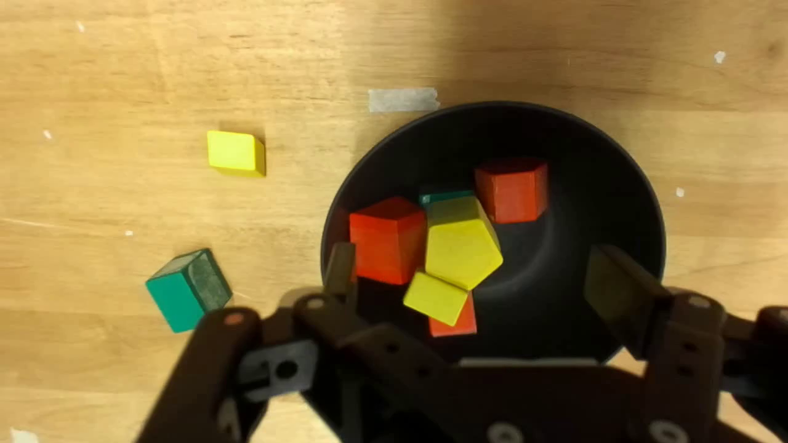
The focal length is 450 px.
Would the small yellow block located at 436,298 go between two walls 2 inches apart?
yes
How much length does the small yellow block located at 436,298 have?
1.1 inches
Find the distance between the yellow pentagonal block located at 462,253 and the camera.
8.7 inches
What distance separates the teal block located at 447,195 from the camera?
9.8 inches
